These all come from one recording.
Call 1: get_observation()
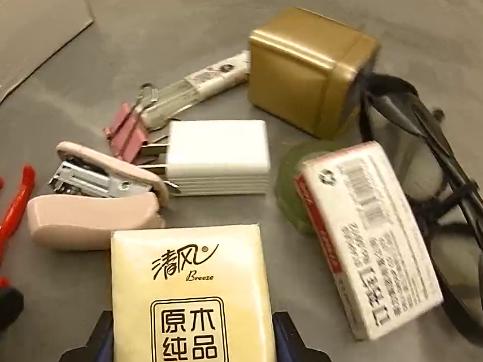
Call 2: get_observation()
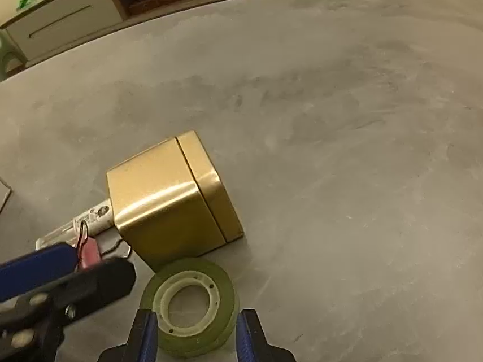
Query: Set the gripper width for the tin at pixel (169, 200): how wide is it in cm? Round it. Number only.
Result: 5
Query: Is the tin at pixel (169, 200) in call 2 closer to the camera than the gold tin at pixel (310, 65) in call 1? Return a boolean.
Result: False
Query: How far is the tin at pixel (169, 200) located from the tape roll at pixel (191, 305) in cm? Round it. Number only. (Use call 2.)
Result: 6
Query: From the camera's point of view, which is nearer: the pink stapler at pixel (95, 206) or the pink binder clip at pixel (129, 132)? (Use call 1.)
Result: pink stapler
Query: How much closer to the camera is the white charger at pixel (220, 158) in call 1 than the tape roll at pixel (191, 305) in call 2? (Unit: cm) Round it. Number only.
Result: 4
